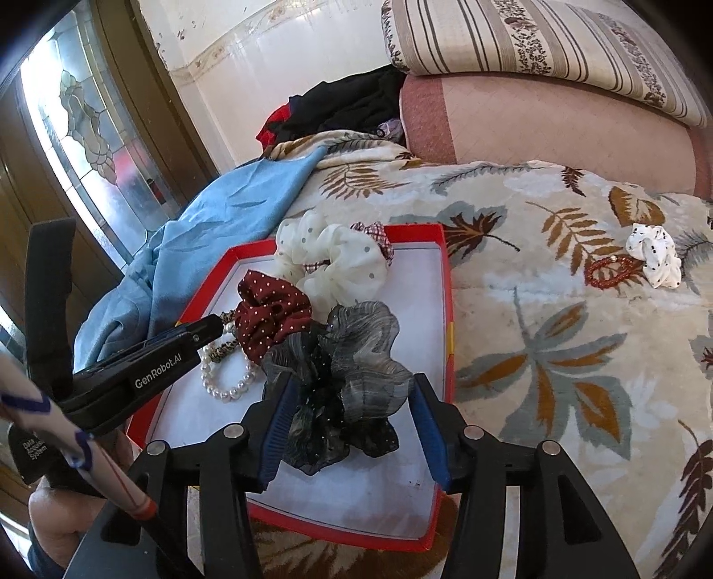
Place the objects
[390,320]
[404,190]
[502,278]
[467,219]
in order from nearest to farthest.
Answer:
[390,320], [502,278], [467,219], [404,190]

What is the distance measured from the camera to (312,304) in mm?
209

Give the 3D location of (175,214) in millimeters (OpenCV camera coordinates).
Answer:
(-690, -368, 864)

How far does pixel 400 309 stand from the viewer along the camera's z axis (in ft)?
0.734

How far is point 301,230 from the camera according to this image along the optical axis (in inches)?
9.20

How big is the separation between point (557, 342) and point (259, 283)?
232 millimetres

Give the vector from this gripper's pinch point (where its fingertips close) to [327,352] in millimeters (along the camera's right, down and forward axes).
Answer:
(-14, -13, 17)

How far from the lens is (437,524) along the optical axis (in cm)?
11.4

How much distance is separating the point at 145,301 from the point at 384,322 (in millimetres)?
315

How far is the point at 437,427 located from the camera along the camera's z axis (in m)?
0.081

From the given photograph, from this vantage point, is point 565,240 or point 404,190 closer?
point 565,240

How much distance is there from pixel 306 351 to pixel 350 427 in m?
0.052

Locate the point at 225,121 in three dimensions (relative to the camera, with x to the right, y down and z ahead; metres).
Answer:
(-0.529, -0.781, 0.859)

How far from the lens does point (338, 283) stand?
0.686 ft

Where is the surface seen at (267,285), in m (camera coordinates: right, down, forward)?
(-0.061, -0.016, 0.191)

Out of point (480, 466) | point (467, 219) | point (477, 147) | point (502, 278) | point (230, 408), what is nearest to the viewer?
point (480, 466)

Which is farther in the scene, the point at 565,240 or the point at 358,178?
the point at 358,178

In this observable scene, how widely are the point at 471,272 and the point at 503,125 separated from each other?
0.368 metres

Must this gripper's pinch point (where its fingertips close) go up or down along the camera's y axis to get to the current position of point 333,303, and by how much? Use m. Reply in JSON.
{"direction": "up", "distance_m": 0.040}

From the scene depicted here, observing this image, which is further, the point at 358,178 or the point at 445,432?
the point at 358,178

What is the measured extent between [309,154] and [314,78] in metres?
0.393

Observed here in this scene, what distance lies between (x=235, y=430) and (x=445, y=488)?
67 mm

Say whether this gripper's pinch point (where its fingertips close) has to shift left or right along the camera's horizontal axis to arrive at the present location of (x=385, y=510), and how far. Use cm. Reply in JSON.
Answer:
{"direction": "right", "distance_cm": 1.8}

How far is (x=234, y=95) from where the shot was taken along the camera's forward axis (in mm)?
747

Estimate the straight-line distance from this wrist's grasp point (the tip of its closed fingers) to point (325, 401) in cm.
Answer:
2.5

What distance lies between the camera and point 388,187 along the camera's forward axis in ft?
1.309

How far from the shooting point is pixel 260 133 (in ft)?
2.549
